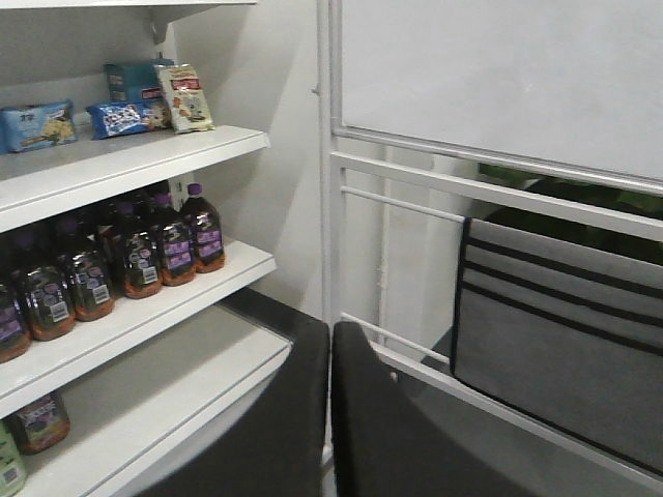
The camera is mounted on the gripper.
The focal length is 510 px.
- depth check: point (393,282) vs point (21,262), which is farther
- point (393,282)
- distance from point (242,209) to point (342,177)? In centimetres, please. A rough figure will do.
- 77 cm
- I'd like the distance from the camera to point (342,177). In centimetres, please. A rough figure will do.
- 88 cm
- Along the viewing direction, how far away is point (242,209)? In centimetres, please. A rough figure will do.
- 159 cm
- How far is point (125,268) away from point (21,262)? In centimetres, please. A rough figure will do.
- 19 cm
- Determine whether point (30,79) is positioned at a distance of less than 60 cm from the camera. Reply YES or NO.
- NO
